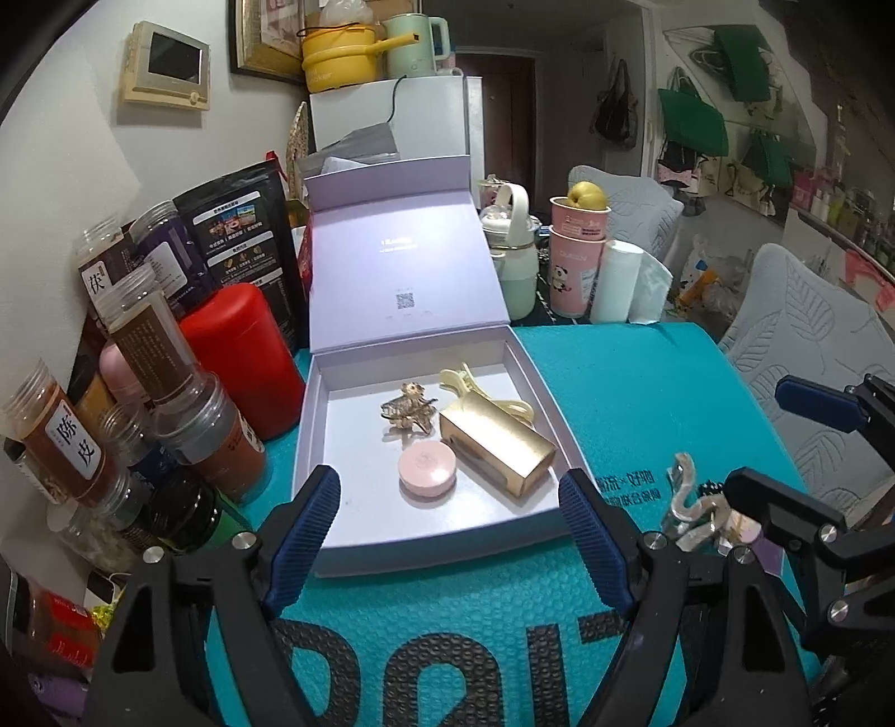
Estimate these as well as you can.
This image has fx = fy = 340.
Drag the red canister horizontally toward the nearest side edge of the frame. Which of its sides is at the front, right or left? left
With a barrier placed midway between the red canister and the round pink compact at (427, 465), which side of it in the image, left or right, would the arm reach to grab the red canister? left
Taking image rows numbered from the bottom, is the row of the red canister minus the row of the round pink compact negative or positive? positive
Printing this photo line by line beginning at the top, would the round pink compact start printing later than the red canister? yes
